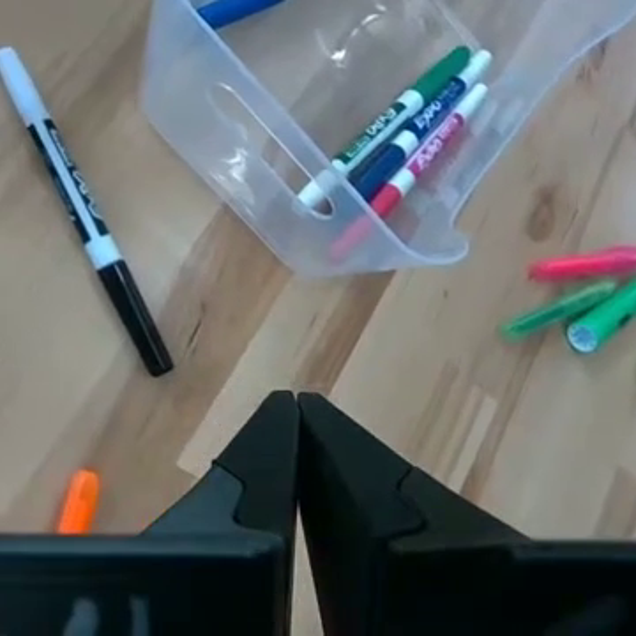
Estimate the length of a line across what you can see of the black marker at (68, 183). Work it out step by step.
Physical span ~ 13.7 cm
Endpoints: (1, 48), (163, 372)
Apparent span = sqrt((163 - 1)**2 + (372 - 48)**2) = 362 px
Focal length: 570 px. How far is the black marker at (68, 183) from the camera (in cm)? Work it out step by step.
Distance from the camera = focal length * physical span / apparent span = 570 * 13.7 / 362 = 21.6 cm
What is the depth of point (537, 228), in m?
0.321
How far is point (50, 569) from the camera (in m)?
0.034
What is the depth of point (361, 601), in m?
0.068
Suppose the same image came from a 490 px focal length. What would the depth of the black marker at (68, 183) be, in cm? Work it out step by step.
Distance from the camera = focal length * physical span / apparent span = 490 * 13.7 / 362 = 18.5 cm
